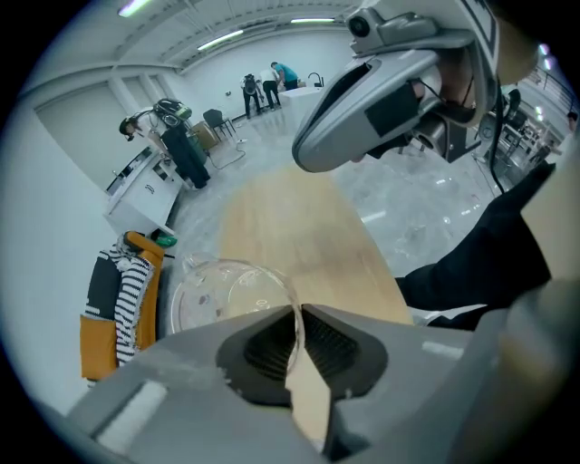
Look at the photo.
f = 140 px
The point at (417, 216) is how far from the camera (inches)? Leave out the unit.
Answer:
31.6
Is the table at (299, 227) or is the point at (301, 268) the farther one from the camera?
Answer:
table at (299, 227)
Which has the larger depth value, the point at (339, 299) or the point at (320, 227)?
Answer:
point at (320, 227)
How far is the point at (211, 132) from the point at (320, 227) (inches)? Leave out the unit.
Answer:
141.8
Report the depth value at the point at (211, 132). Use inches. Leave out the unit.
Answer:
94.0
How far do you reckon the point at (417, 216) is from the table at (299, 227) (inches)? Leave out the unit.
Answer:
38.4
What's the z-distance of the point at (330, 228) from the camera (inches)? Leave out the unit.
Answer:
15.5
